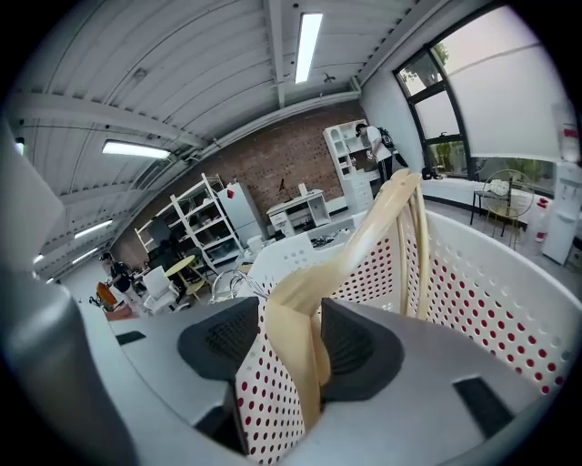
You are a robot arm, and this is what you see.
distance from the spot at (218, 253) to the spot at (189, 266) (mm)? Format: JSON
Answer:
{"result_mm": 1071}
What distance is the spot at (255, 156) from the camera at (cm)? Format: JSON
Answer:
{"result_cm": 298.9}
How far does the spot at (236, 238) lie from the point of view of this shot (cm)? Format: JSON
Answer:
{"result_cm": 297.1}
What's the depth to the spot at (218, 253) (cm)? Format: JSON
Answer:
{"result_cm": 314.8}
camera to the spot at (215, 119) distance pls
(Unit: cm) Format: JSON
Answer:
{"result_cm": 213.5}
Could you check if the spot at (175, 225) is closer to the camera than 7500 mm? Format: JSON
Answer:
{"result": true}
